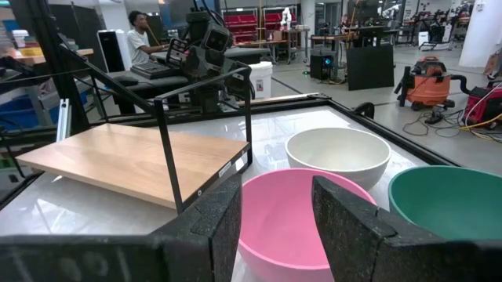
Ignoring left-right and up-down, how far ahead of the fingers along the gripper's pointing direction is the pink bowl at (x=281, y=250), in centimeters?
Approximately 12.5 centimetres.
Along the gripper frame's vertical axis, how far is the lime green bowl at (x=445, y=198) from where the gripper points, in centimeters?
Move 11.5 centimetres down.
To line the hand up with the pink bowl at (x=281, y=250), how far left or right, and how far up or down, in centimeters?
Translate 2.0 centimetres right and 15.5 centimetres down.
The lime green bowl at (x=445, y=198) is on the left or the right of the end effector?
Should be right.
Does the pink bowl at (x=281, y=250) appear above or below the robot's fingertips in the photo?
The pink bowl at (x=281, y=250) appears below the robot's fingertips in the photo.
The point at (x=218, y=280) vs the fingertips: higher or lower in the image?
The point at (x=218, y=280) is lower in the image.
